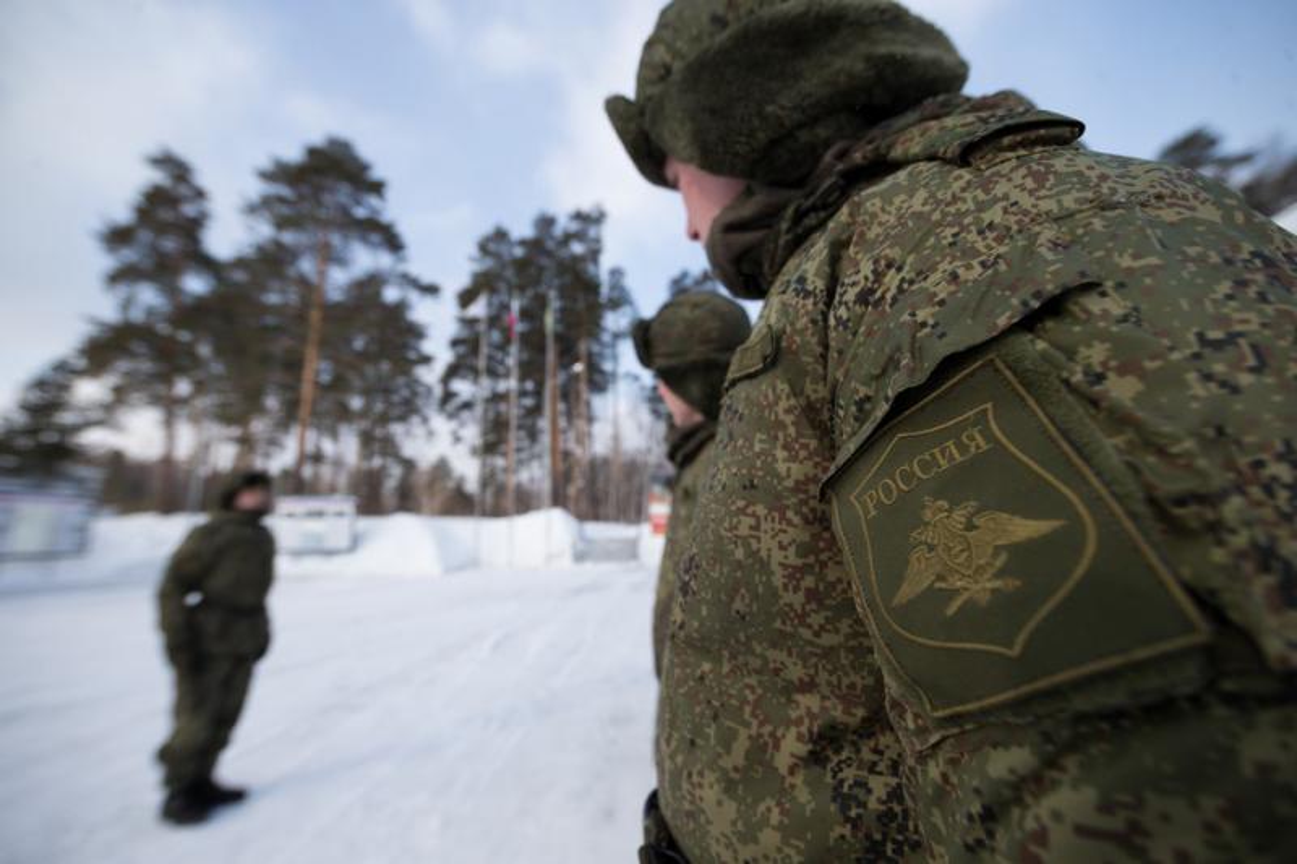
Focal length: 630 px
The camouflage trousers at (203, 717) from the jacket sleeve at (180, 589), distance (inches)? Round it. ~25 inches
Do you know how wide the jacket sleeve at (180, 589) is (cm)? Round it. Probably around 20 centimetres.
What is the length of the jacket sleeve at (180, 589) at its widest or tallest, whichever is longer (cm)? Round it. About 64 centimetres, I think.
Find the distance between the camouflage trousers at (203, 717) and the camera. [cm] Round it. 307 centimetres.
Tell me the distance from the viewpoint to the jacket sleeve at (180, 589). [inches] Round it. 122 inches.
